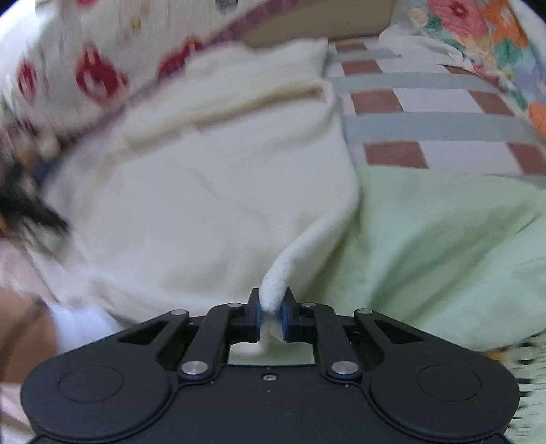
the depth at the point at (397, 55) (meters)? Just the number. 0.370
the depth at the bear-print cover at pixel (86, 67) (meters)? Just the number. 0.551
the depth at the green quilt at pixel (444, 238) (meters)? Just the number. 0.143
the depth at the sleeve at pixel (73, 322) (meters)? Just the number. 0.145
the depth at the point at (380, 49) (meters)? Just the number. 0.401
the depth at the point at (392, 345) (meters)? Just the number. 0.062
